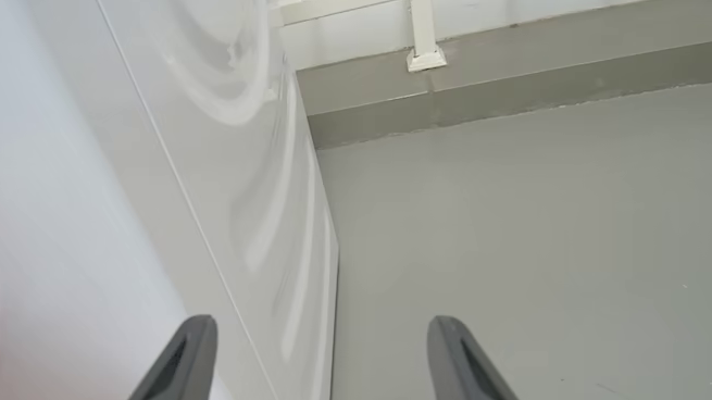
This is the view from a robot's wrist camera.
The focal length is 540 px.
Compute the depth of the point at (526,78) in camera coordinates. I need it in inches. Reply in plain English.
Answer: The distance from the camera to the point at (526,78) is 41.7 inches.
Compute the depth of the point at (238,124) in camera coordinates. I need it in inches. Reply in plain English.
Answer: The distance from the camera to the point at (238,124) is 15.8 inches.
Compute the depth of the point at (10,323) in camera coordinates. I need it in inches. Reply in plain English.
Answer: The distance from the camera to the point at (10,323) is 10.4 inches.
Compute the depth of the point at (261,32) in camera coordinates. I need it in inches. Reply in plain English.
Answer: The distance from the camera to the point at (261,32) is 20.3 inches.
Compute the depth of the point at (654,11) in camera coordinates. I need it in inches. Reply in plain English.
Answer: The distance from the camera to the point at (654,11) is 47.0 inches.
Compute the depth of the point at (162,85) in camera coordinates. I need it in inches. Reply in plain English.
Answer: The distance from the camera to the point at (162,85) is 11.0 inches.
